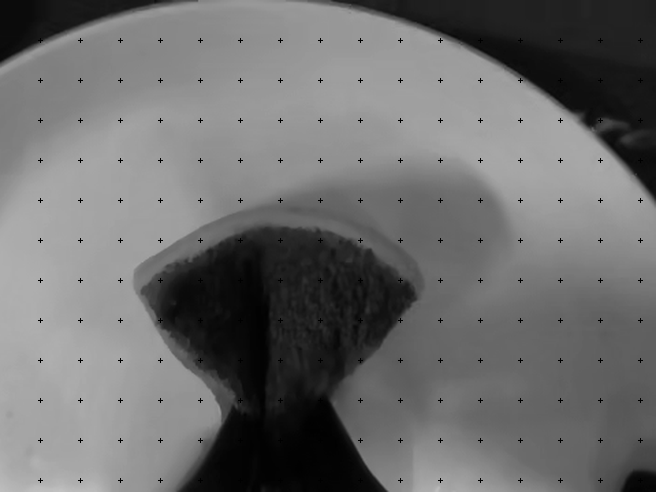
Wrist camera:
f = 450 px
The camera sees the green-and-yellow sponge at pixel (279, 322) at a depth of 8 centimeters.
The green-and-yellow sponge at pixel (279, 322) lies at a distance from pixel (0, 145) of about 8 centimeters.
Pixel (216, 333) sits 9 centimeters from the camera.
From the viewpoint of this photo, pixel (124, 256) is 10 centimeters away.
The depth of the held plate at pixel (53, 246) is 10 centimeters.
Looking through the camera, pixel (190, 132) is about 10 centimeters away.
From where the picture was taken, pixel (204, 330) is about 9 centimeters away.
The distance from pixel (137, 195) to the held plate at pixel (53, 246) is 2 centimeters.
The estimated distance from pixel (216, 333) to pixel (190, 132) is 5 centimeters.
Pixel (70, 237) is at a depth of 10 centimeters.
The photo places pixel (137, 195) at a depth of 10 centimeters.
